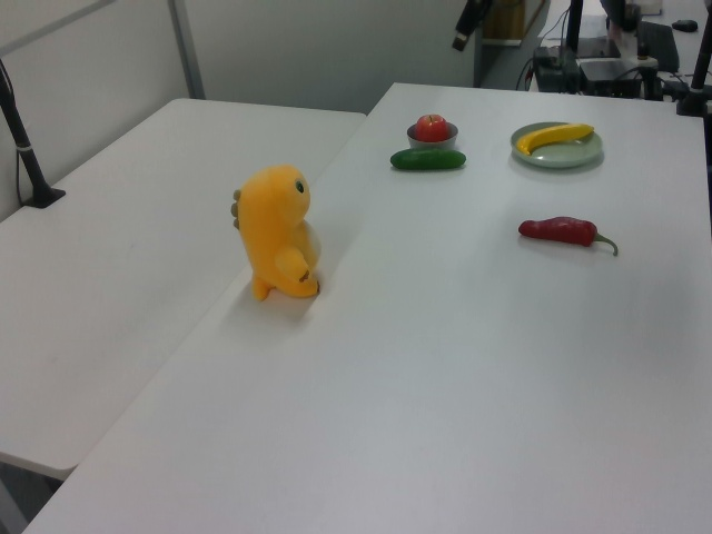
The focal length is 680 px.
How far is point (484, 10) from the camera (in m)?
1.132
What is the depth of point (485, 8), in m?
1.131
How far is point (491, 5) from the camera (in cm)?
112.9
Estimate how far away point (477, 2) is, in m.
1.092
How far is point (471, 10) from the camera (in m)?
1.101
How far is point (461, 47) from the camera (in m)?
1.168
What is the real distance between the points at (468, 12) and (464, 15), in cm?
0.8
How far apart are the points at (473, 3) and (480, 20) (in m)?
0.047
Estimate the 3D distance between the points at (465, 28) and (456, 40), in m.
0.038
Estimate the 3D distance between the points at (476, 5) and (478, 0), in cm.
1.3
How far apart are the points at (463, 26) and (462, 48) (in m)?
0.051
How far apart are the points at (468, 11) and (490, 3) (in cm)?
5.1
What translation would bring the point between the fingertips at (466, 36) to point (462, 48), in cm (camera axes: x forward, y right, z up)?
-3.6, -1.4, -3.3
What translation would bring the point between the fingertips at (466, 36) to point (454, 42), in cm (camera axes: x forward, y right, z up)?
-3.6, -2.7, -2.4
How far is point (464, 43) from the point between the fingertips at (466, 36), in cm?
5.3
